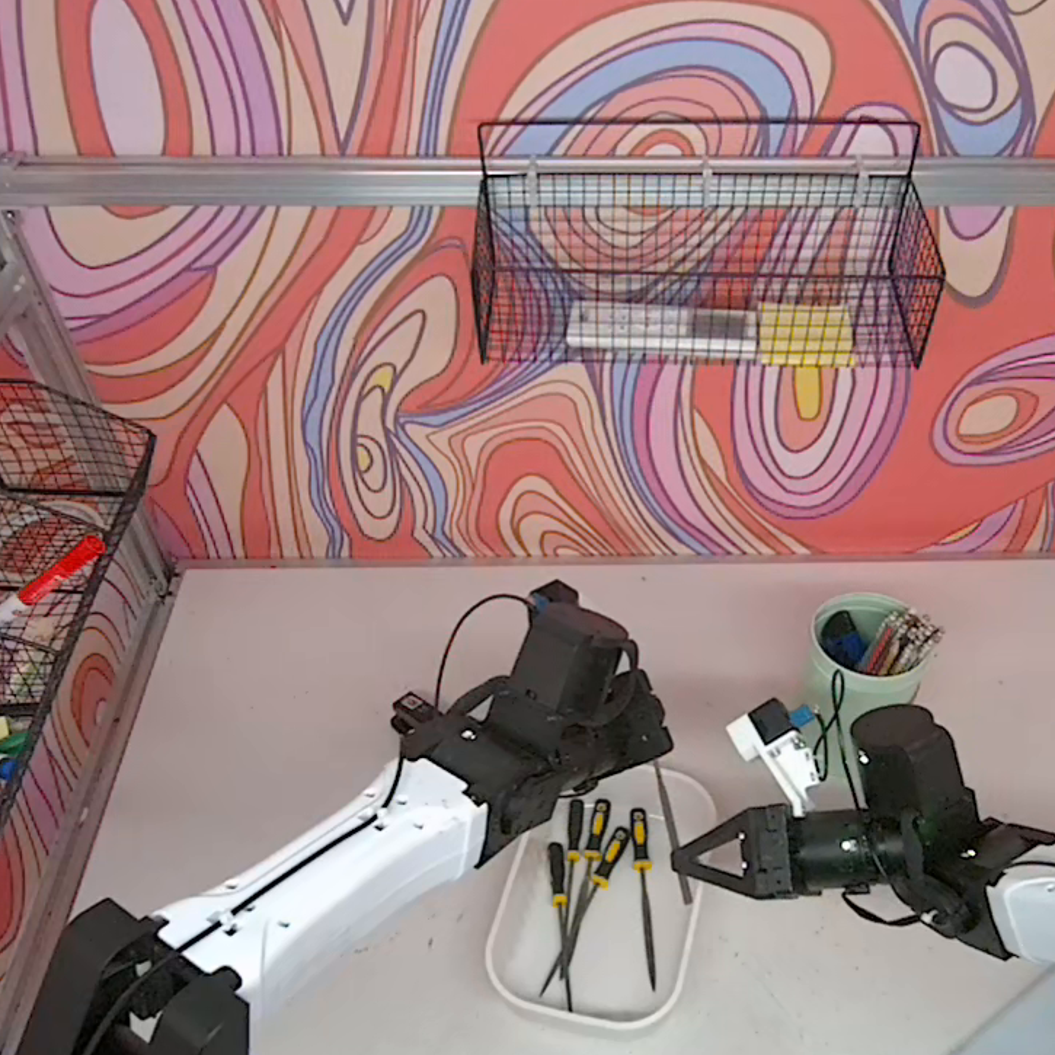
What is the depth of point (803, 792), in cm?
79.6
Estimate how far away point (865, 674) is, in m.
0.938
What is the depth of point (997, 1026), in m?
0.881
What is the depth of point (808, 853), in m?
0.763
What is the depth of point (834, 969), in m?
0.922
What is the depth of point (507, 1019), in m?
0.888
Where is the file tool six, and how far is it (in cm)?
(601, 879), 96.7 cm
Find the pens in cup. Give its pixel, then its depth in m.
(898, 643), 0.920 m
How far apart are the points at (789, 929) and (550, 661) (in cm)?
42.9
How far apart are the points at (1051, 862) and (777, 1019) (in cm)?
33.5
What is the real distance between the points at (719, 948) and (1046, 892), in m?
0.380
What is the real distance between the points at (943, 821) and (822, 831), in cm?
8.9
